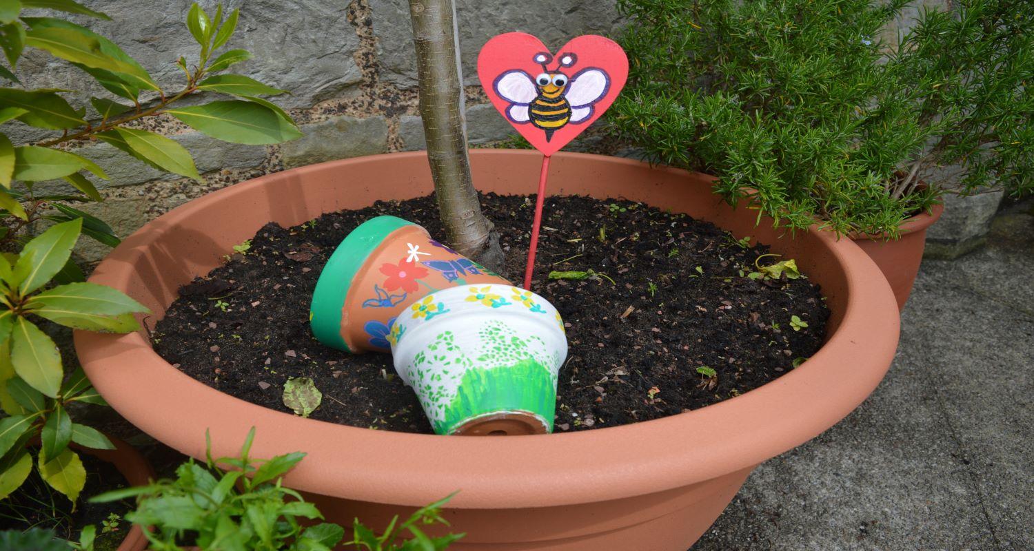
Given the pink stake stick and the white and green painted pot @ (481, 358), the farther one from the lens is the pink stake stick.
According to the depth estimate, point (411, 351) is 0.486m from the camera.
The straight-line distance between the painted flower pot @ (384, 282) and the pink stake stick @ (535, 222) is 0.136m.
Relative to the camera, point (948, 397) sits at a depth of 0.829m.
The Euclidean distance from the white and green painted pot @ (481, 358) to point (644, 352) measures 0.165m.
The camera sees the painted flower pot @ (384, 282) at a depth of 0.532m.
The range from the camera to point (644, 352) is 0.574m.
